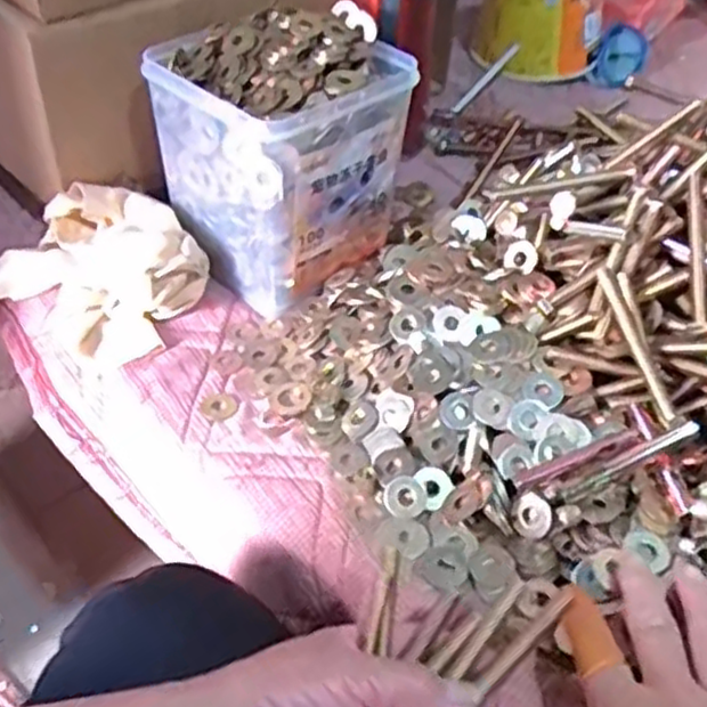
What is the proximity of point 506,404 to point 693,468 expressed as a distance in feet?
0.361

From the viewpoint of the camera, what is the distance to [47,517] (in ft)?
3.275

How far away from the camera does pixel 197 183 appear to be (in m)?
0.583

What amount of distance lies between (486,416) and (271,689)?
227 mm

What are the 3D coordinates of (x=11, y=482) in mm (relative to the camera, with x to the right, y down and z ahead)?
(-451, 171, 1037)

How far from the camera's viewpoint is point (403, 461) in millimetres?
489

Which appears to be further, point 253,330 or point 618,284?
point 253,330

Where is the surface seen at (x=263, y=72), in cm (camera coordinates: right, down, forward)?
(-6.1, -19.1, 55.1)

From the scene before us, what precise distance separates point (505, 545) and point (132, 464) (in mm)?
251

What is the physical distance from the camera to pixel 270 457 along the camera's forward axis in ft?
1.661

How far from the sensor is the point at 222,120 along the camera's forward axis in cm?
52.2

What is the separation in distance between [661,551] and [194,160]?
390mm

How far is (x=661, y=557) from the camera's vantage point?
0.436 meters

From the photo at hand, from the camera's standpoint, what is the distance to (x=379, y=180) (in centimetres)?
59.4

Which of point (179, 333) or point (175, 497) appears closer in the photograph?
point (175, 497)

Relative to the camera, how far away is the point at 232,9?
606 mm

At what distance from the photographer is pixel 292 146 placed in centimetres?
52.1

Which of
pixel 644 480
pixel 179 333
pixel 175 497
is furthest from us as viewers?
pixel 179 333

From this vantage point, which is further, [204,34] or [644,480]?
[204,34]

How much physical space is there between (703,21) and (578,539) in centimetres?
78.9

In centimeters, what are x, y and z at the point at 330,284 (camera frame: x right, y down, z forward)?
(-1.8, -5.2, 61.0)

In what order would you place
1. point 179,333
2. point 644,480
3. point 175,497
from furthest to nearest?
1. point 179,333
2. point 175,497
3. point 644,480

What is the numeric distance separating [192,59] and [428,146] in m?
0.268
